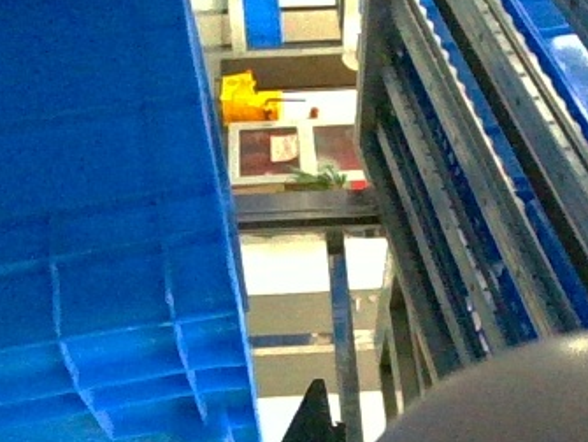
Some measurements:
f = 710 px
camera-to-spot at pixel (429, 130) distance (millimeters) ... 1083
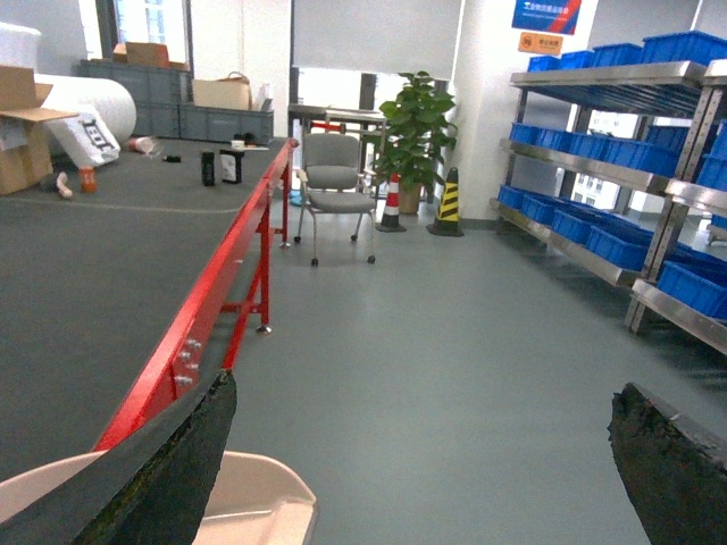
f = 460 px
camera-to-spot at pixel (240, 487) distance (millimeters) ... 263
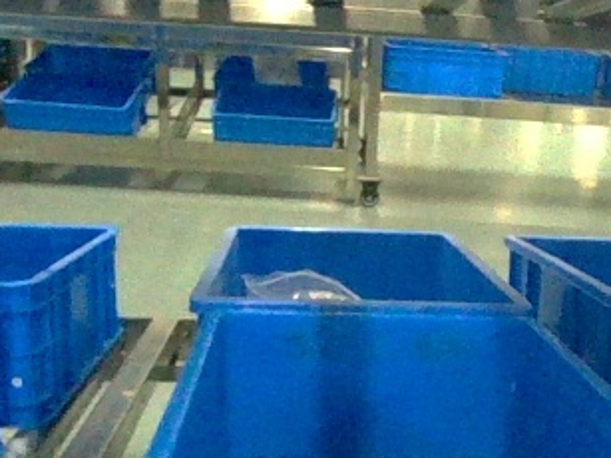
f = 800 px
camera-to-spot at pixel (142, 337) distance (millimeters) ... 1136
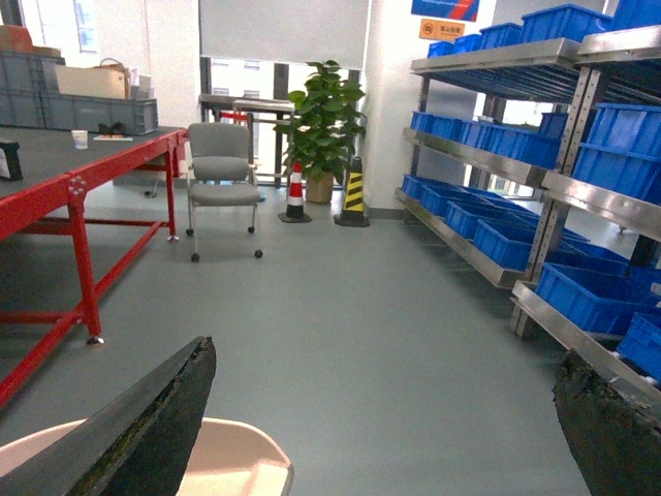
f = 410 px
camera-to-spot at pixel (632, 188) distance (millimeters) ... 1515
